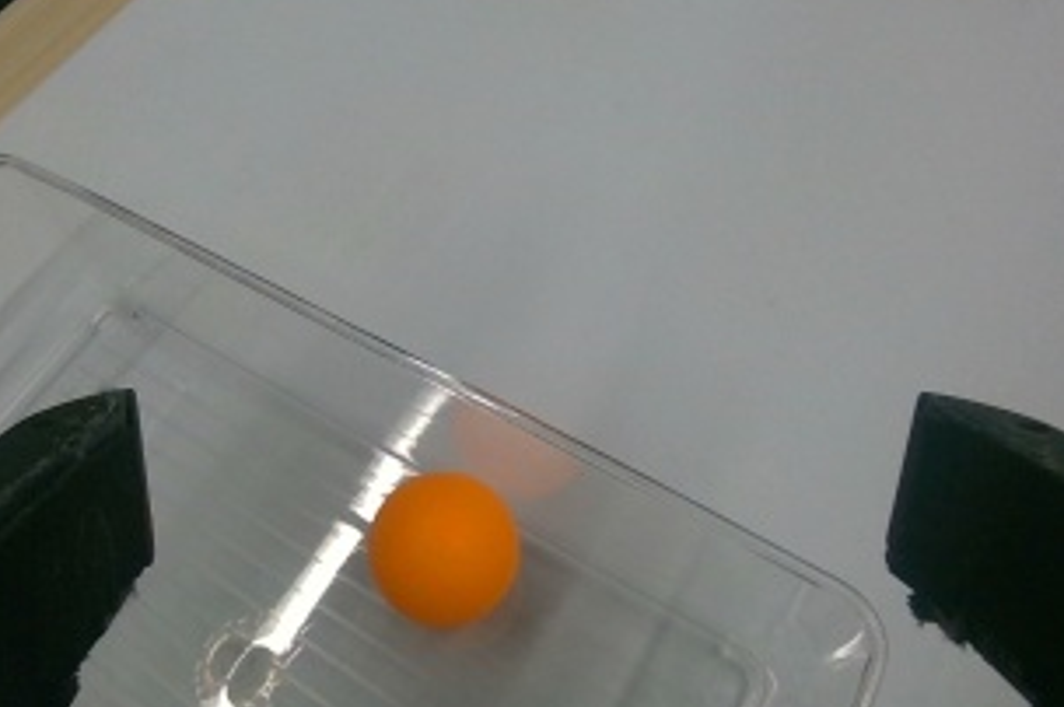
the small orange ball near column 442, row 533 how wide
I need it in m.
The true width of the small orange ball near column 442, row 533 is 0.038 m.
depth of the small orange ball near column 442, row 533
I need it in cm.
The distance from the camera to the small orange ball near column 442, row 533 is 18.8 cm.
